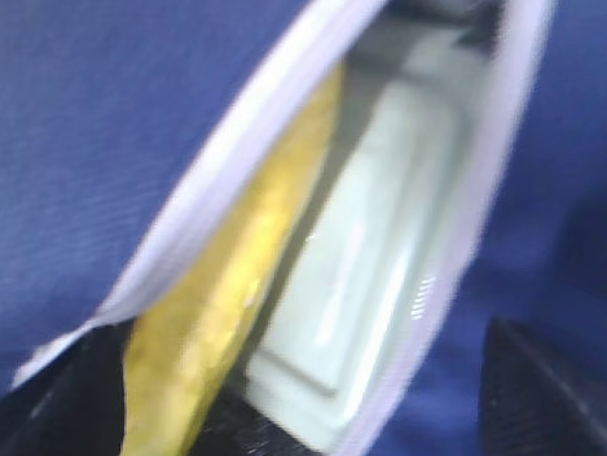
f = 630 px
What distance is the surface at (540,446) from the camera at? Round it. 0.09 m
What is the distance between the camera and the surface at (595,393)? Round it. 0.09 m
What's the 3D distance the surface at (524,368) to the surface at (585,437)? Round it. 0.02 m
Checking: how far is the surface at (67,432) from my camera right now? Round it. 0.09 m
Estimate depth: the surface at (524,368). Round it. 0.10 m
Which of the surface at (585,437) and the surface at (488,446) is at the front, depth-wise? the surface at (585,437)
